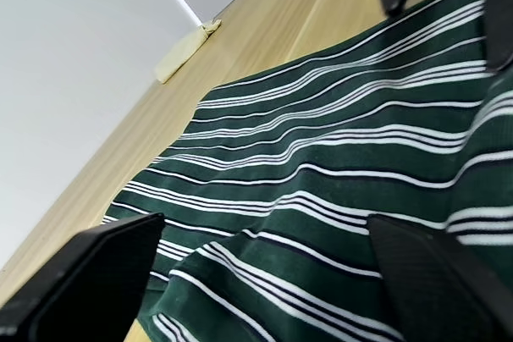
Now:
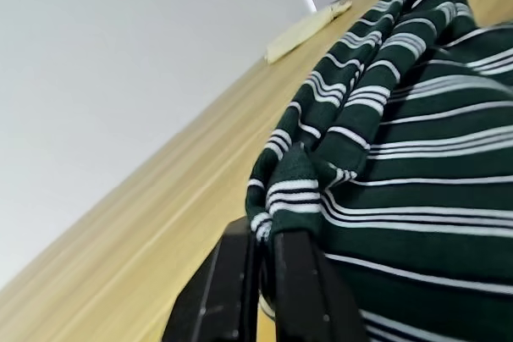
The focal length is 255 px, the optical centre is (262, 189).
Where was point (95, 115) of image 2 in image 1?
out of view
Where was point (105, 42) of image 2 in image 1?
out of view
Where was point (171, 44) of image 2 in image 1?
[31, 70]
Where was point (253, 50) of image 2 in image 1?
[128, 62]
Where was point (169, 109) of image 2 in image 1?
[46, 136]
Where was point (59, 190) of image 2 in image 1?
out of view
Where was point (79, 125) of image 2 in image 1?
out of view
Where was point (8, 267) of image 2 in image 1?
out of view
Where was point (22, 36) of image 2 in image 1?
out of view
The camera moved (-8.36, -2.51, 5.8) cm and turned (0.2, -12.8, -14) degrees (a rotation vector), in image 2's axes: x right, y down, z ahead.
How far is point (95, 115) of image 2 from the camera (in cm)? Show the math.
Same point in image 1: out of view, so can't triangulate
Depth ≈ 50.3 cm
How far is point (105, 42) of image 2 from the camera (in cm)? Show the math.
Same point in image 1: out of view, so can't triangulate
Depth ≈ 49.6 cm
